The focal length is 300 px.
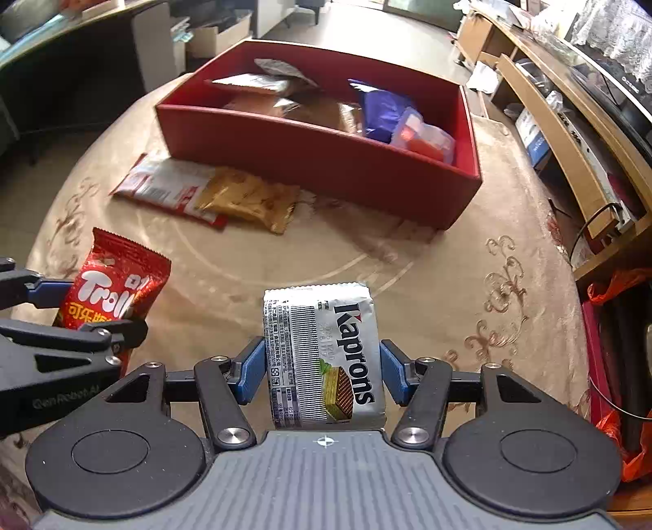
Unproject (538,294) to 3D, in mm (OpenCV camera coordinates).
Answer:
(203, 19, 237)

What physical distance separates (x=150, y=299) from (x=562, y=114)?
0.736 metres

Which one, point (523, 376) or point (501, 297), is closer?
point (523, 376)

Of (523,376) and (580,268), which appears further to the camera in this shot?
(580,268)

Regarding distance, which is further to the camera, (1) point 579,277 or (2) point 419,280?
(1) point 579,277

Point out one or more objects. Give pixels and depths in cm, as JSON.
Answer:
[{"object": "gold packet", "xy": [249, 200], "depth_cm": 23.5}, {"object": "red-and-white packet", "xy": [163, 186], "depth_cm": 23.7}, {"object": "red box", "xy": [310, 163], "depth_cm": 23.1}, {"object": "Trolli packet", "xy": [114, 285], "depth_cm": 15.2}]

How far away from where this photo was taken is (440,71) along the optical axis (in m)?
1.126

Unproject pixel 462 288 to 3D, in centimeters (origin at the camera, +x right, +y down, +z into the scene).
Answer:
(11.3, 1.1, 23.3)

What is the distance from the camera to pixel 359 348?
129 mm

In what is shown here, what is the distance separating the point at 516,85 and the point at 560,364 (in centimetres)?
71.9

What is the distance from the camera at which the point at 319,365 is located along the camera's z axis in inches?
4.97

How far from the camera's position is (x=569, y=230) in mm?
518

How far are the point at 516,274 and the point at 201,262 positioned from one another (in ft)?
0.902

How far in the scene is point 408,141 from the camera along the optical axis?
24.7cm

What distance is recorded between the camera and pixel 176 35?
46.9 centimetres

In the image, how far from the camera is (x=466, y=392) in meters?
0.084

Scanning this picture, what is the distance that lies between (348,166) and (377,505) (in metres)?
0.222

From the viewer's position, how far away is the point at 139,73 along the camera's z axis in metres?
0.378
